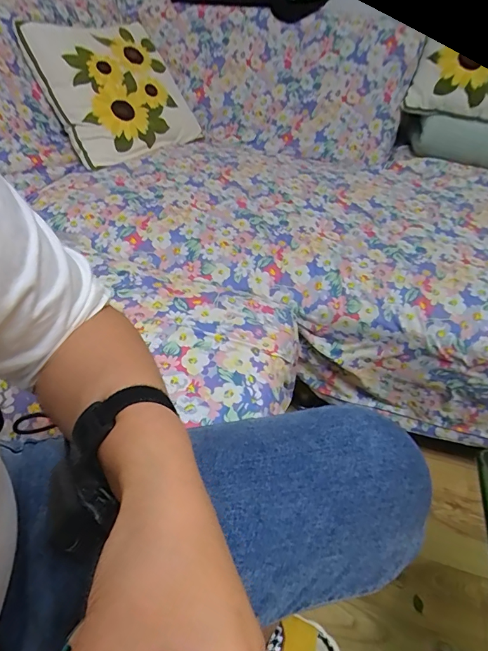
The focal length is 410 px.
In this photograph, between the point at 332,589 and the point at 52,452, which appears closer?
the point at 332,589

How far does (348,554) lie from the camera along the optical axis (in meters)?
0.341

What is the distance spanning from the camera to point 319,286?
30.75 inches

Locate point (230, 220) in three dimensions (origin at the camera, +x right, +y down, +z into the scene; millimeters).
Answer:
(-29, -227, 893)

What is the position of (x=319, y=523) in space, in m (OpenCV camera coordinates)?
(0.061, 0.159, 0.331)

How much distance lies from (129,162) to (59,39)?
0.371 m

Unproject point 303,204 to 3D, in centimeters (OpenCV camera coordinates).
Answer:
(13.9, -28.4, 97.1)

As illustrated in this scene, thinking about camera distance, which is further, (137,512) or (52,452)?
(52,452)

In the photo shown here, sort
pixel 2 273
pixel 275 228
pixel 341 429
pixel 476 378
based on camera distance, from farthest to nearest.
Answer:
1. pixel 275 228
2. pixel 476 378
3. pixel 341 429
4. pixel 2 273

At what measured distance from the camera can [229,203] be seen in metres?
0.948

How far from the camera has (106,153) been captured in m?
1.075

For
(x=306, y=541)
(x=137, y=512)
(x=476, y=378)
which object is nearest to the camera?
(x=137, y=512)

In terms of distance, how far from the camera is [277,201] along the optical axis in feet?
3.215

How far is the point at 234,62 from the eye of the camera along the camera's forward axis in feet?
4.564

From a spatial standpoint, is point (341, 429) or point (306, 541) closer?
point (306, 541)

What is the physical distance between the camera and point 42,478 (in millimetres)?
364

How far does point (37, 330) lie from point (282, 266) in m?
0.571

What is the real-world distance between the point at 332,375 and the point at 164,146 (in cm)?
83.4

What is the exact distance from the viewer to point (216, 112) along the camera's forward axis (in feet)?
4.507

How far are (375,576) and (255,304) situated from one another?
0.451 m

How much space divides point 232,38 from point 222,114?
0.916ft

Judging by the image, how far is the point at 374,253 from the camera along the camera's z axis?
830 millimetres

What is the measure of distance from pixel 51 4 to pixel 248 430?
137.3 centimetres
